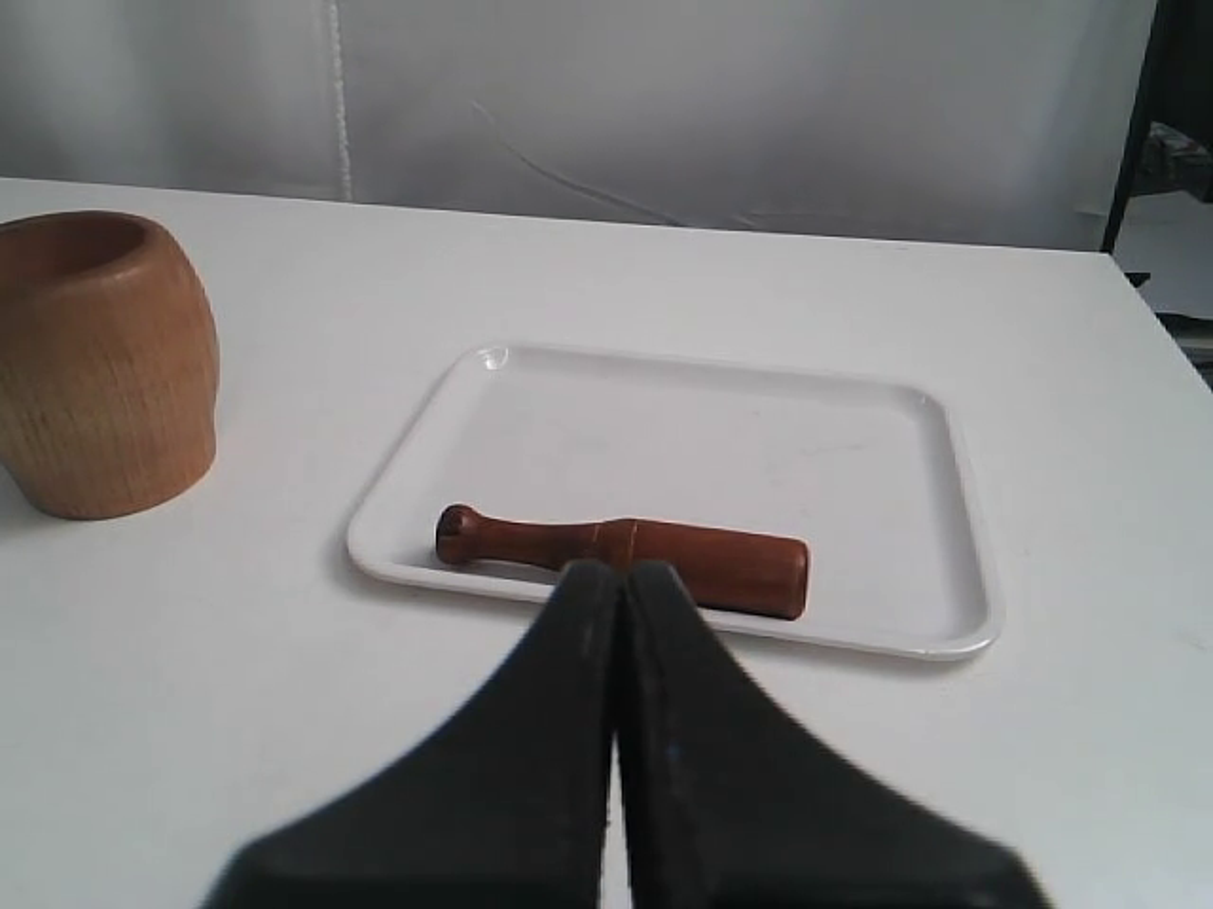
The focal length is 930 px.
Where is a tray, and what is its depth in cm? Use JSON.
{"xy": [721, 428], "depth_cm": 48.6}
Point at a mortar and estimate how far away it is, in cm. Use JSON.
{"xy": [101, 360], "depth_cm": 36.6}
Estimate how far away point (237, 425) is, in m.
0.478
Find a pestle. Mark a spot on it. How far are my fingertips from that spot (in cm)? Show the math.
Where the fingertips would meet: at (616, 679), depth ≈ 12.0 cm
Pestle: at (728, 567), depth ≈ 35.6 cm
Forward = object depth − fingertip depth = 35.6 − 12.0 = 23.6 cm
Right of the fingertips ≈ 4.6 cm
Down from the fingertips ≈ 2.4 cm
Total distance = √(forward² + right² + down²) = √(23.6² + 4.6² + 2.4²) = 24.2 cm
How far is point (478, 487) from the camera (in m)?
0.438
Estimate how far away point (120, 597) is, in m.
0.373
